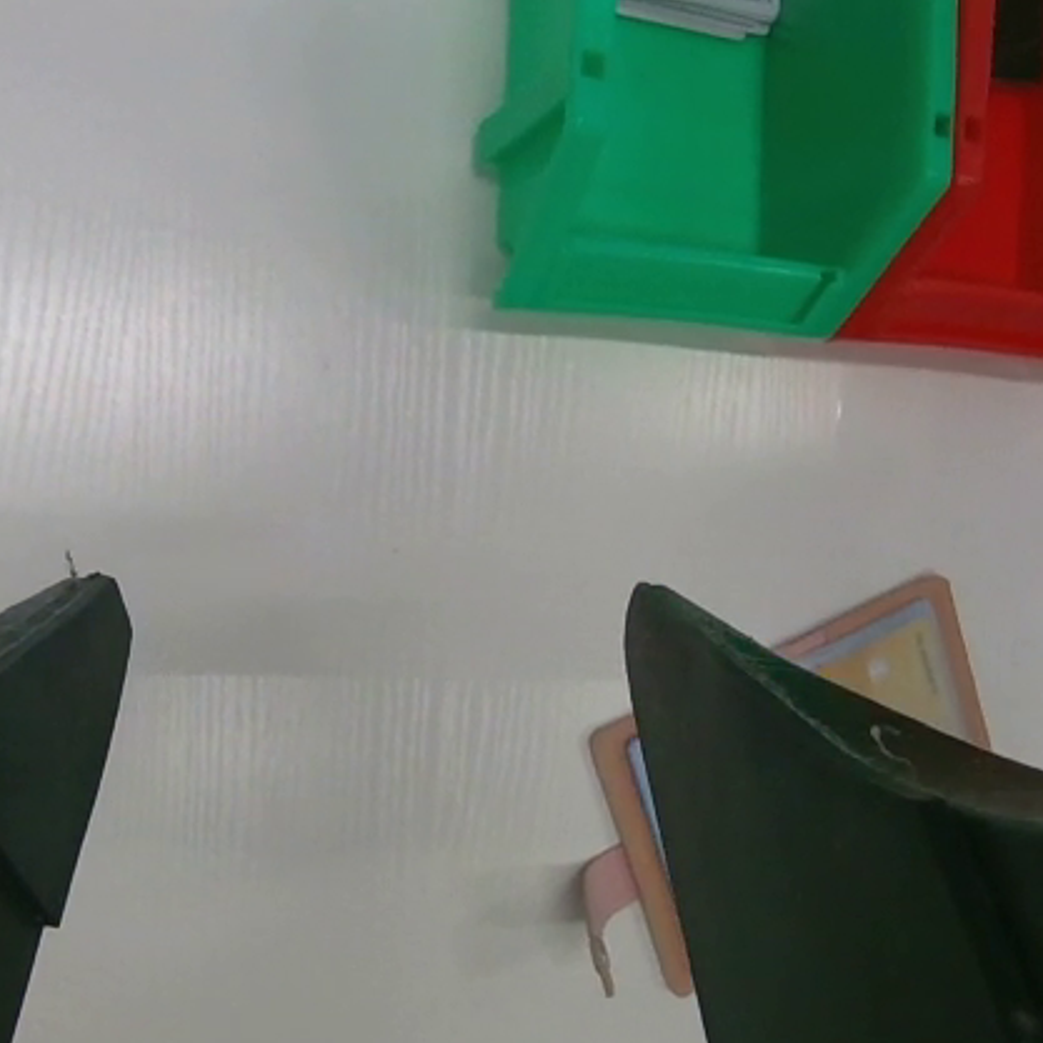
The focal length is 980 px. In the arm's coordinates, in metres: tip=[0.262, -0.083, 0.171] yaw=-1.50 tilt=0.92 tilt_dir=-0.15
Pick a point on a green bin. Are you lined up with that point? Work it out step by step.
Green bin: at (736, 183)
Spot straight below the gripper: (248, 539)
Gap right in the image ≈ 0.170 m
Gap up in the image ≈ 0.125 m
Image right, in the arm's axes = (cos(yaw), sin(yaw)) = (cos(-1.50), sin(-1.50)) = (0.071, -0.997)
Image up, in the arm's axes = (-sin(yaw), cos(yaw)) = (0.997, 0.071)
Move = gap right × image right + gap up × image up = 0.170 × (0.071, -0.997) + 0.125 × (0.997, 0.071) = (0.137, -0.161) m
Target = tip + move = (0.262, -0.083) + (0.137, -0.161) = (0.399, -0.244) m
Length of the move = √(0.137² + (-0.161)²) = 0.211 m
Lined up (within 0.02 m)? 0.211 ≥ 0.02, so no
